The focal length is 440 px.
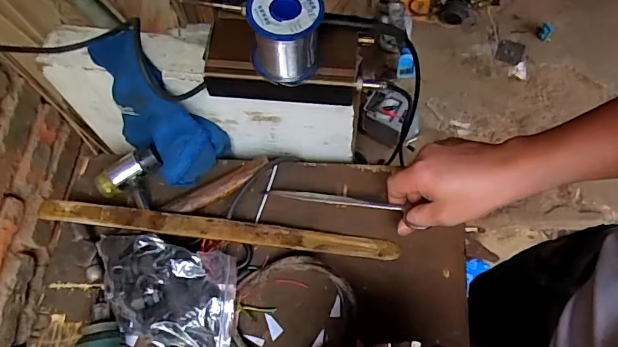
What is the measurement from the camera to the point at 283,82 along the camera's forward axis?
398 millimetres

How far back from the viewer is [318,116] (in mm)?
472

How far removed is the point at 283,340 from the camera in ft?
1.49

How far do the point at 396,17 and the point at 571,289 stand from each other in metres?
0.91

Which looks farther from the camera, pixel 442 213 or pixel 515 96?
pixel 515 96

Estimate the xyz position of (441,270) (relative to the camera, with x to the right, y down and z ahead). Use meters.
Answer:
(0.141, 0.103, 0.470)

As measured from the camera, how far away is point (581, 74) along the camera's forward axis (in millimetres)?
1146

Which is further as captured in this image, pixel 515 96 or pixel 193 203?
pixel 515 96

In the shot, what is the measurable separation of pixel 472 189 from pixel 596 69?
3.279 feet

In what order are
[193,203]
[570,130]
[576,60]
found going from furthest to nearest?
[576,60] > [193,203] > [570,130]

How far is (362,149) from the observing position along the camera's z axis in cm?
118.1

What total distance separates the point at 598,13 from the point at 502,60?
247 mm

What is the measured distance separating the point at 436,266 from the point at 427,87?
0.82 m

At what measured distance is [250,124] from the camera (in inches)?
19.93

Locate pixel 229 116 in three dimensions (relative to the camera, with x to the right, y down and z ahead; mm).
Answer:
(-89, -64, 496)

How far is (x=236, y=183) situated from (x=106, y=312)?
0.18 m

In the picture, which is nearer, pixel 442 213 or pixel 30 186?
pixel 442 213

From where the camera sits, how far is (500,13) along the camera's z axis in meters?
1.15

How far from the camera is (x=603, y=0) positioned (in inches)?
43.83

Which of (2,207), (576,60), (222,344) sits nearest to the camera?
(222,344)

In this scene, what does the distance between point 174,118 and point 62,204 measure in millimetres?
145

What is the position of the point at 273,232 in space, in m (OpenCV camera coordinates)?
(-0.038, 0.063, 0.474)

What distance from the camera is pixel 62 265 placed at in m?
0.48
